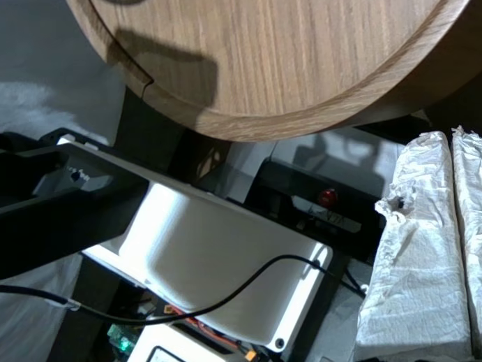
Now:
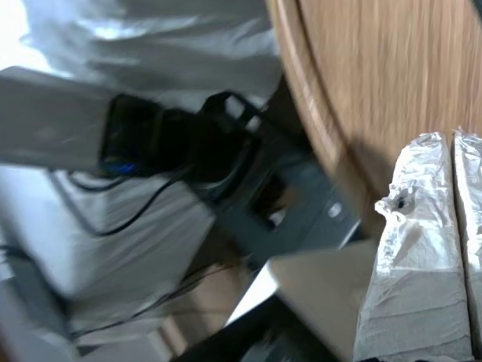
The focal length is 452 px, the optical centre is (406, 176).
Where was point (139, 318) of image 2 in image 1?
out of view
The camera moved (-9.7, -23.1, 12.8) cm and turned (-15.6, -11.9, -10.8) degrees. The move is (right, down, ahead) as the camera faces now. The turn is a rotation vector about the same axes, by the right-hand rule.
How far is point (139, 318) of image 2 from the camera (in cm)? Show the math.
Same point in image 1: out of view, so can't triangulate
Depth: about 132.8 cm
